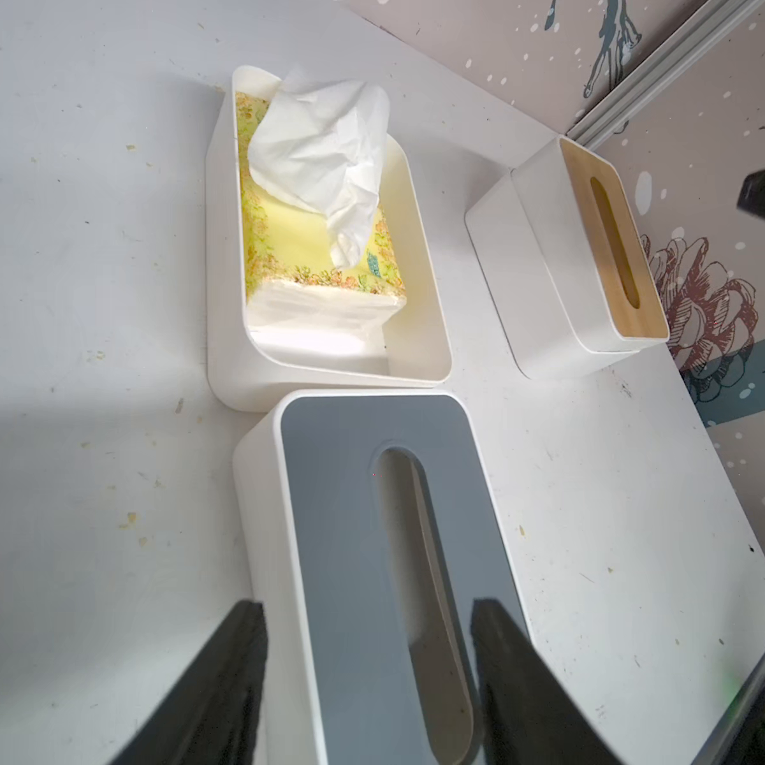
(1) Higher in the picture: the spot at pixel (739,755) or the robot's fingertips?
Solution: In the picture, the robot's fingertips appear higher than the spot at pixel (739,755).
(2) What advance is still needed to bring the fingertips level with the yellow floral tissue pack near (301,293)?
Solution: Close to 6.1 inches.
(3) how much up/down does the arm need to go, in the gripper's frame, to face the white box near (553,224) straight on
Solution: I'd say 1.2 inches up.
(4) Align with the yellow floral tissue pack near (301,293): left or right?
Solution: It's left for the yellow floral tissue pack near (301,293).
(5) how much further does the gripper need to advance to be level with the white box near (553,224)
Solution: 12.3 inches in the pointing direction.
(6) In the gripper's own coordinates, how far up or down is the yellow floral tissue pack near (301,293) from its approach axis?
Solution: Offset is 0.9 inches up.
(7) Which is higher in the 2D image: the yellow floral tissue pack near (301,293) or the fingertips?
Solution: The yellow floral tissue pack near (301,293) is higher in the 2D image.
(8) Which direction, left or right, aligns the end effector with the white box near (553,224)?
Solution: Right, as far as I can tell.
